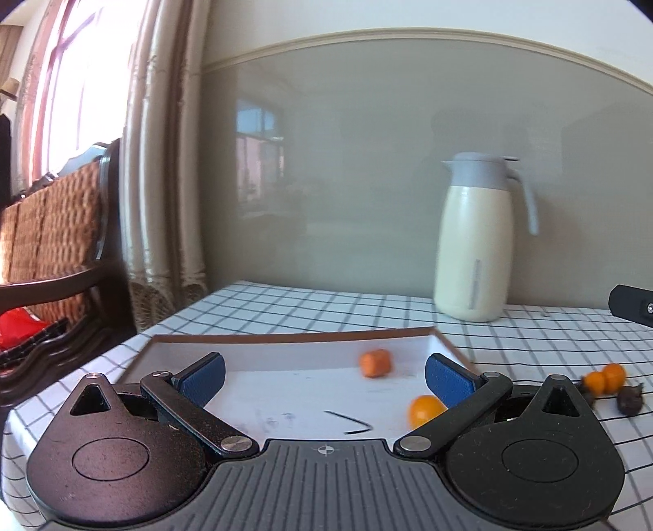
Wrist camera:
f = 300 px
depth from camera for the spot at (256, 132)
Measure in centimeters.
60.8cm
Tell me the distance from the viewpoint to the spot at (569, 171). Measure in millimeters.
435mm
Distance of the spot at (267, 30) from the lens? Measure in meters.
0.539m
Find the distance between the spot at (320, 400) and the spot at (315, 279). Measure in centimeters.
38.8cm
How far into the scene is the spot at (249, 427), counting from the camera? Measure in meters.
0.241m
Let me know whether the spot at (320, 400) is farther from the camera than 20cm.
Yes
